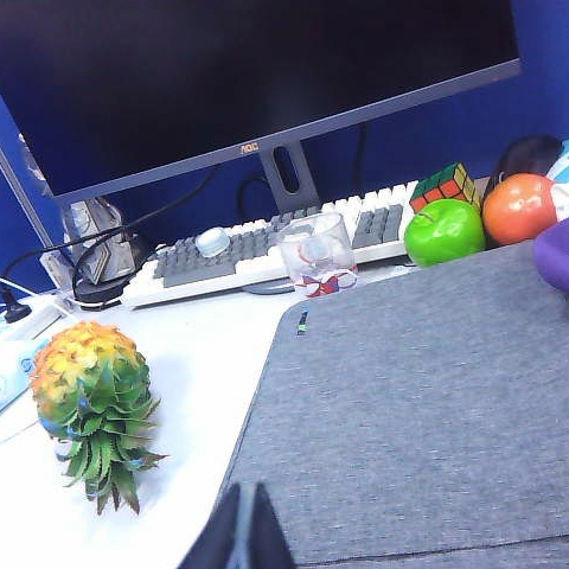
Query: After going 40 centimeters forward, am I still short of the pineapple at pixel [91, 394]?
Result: No
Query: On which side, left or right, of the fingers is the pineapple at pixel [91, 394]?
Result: Left
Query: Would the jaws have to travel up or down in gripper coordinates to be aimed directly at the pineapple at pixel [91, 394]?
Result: Down
